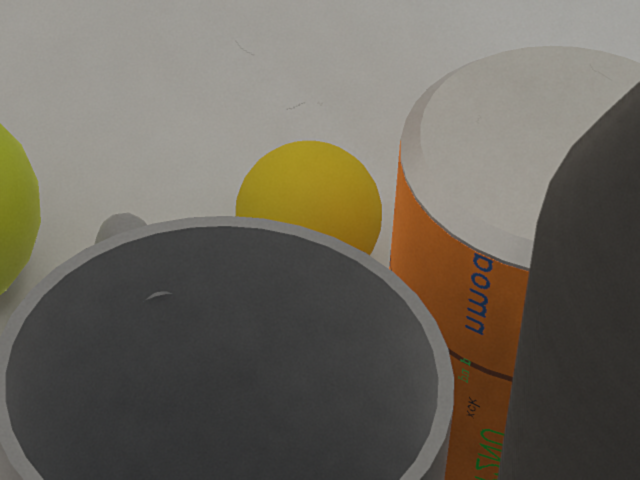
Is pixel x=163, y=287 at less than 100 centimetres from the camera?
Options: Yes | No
Yes
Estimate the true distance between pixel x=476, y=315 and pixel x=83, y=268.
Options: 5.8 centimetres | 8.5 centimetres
8.5 centimetres
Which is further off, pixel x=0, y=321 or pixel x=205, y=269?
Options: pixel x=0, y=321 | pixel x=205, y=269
pixel x=0, y=321
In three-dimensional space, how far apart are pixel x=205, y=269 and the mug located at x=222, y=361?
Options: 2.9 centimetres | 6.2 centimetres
2.9 centimetres
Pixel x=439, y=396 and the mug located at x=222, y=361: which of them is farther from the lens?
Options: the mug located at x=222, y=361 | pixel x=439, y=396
the mug located at x=222, y=361
